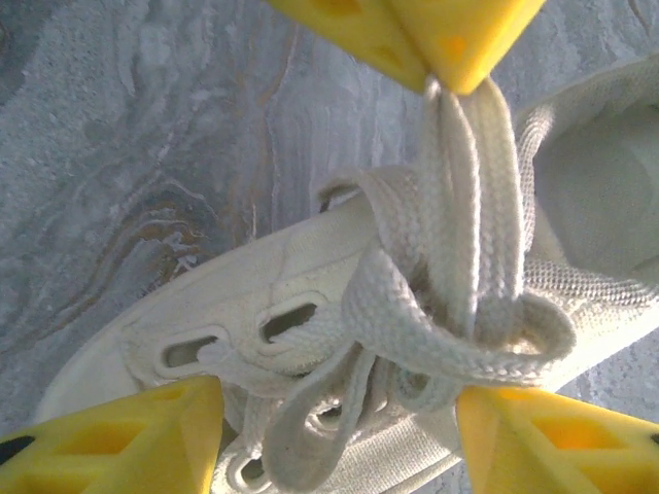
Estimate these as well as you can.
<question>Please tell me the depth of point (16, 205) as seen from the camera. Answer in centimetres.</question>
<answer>Point (16, 205) sits about 18.2 centimetres away.</answer>
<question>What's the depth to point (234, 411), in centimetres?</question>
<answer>Looks like 11.2 centimetres.</answer>
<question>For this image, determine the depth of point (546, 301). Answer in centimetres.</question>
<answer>Close to 7.0 centimetres.</answer>
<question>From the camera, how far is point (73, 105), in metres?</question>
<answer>Close to 0.190 metres.</answer>
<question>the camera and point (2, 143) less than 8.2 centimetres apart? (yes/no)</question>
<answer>no</answer>
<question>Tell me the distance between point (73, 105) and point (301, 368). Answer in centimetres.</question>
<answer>Roughly 17.6 centimetres.</answer>
